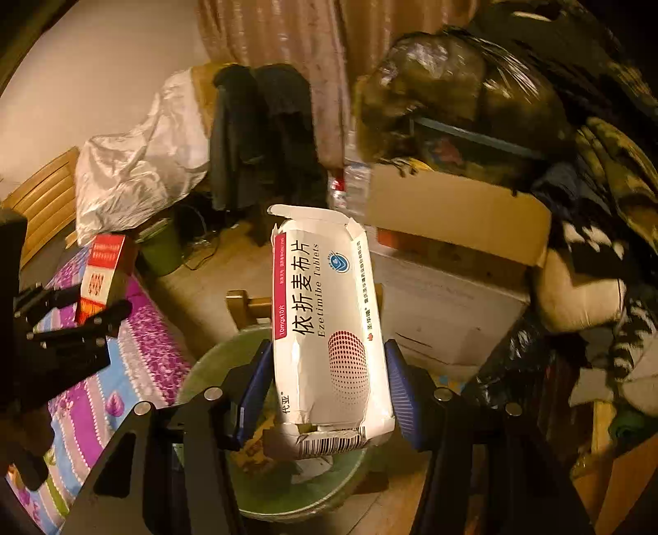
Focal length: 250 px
Checking: how far is the cardboard box at pixel (452, 210) from my camera right now, in centimetres? Roughly is fine.
=> 43 centimetres
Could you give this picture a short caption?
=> Gripper holding a medicine box in a cluttered room
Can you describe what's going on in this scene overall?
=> A gripper with blue-lined jaws holds a worn white medicine carton above a round green container in a cluttered room. To the left is a colourful patterned bed covering and another gripper holding a red and white box. Cardboard boxes, bags and piles of clothing fill the right side, with curtains hanging at the back.
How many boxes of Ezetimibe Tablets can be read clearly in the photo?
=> One
